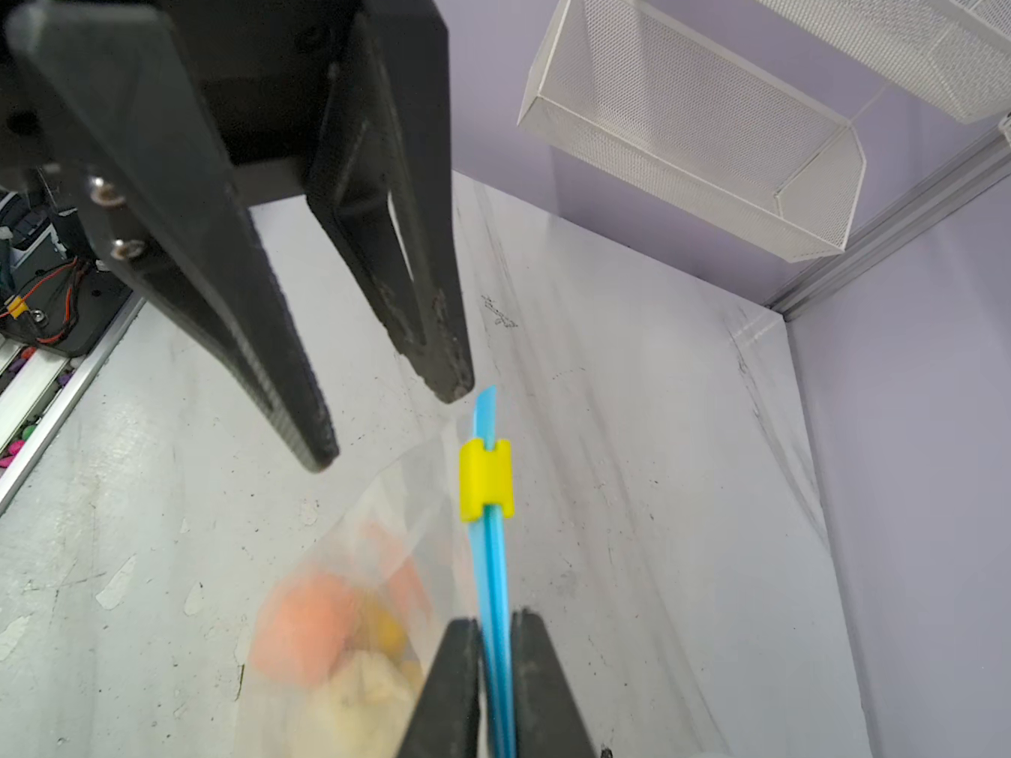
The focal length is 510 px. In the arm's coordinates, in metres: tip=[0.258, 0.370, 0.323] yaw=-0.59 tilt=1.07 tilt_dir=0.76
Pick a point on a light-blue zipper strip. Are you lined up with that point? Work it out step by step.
Light-blue zipper strip: at (493, 579)
Spot straight below the gripper: (483, 640)
Offset right in the picture: about 0.001 m
Offset up in the picture: about 0.009 m
Picture right, in the arm's axes = (cos(yaw), sin(yaw)) = (cos(-0.59), sin(-0.59)) = (0.831, -0.556)
Picture up, in the arm's axes = (-sin(yaw), cos(yaw)) = (0.556, 0.831)
Move = offset right * picture right + offset up * picture up = 0.001 * (0.831, -0.556) + 0.009 * (0.556, 0.831) = (0.006, 0.007) m
Goal = tip + move = (0.258, 0.370) + (0.006, 0.007) = (0.264, 0.377) m
Distance to move = sqrt(0.006^2 + 0.007^2) = 0.009 m
Lined up (within 0.02 m)? 0.009 < 0.02, so yes
